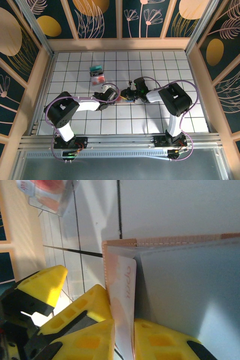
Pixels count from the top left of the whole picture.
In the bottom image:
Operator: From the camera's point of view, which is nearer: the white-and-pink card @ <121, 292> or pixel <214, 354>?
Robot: pixel <214, 354>
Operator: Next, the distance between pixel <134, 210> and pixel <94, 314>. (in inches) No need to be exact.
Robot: 3 in
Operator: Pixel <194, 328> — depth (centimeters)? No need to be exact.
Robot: 6 cm
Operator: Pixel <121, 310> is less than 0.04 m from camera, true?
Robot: no
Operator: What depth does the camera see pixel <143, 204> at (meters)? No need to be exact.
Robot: 0.09 m
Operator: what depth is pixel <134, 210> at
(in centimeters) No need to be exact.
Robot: 10 cm
